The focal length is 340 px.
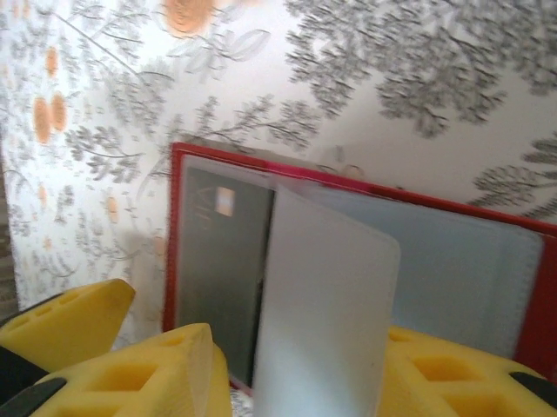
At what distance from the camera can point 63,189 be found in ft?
0.904

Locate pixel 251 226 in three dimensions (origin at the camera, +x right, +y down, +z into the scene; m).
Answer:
(-0.011, 0.007, 0.131)

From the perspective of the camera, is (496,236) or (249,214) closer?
(496,236)

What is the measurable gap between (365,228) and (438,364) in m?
0.039

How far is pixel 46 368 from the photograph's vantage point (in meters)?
0.172

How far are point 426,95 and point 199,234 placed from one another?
0.344ft

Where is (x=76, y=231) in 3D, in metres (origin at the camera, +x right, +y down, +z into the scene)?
(-0.163, 0.019, 0.268)

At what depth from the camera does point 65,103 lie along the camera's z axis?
0.252 metres

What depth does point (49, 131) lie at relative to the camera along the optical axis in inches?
11.08

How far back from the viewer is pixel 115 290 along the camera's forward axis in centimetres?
19.3

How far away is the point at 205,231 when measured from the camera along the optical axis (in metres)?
0.148

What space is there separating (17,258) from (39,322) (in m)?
0.294

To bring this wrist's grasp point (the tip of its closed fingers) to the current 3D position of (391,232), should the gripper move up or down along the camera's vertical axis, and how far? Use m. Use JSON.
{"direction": "up", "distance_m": 0.029}

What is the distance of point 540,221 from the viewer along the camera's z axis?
80 millimetres

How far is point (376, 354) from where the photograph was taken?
7.8cm

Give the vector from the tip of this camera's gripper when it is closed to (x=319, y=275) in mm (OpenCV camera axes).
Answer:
(11, -15, 11)

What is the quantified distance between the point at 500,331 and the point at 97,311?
189 mm

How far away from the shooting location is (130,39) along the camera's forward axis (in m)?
0.185

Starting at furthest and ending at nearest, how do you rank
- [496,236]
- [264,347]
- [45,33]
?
1. [45,33]
2. [264,347]
3. [496,236]

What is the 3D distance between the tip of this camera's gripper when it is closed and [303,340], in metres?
0.019

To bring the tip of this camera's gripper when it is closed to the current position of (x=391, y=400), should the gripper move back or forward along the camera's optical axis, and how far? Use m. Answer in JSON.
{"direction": "back", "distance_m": 0.025}

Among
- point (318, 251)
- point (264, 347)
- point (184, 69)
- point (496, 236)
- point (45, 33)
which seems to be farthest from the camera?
point (45, 33)

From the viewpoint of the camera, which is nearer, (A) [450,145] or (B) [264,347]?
(A) [450,145]

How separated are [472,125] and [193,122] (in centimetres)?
11.7

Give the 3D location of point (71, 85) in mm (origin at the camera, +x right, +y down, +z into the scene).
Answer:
(-150, -88, 242)

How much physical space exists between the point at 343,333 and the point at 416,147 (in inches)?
2.25

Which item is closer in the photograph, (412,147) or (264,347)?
(412,147)
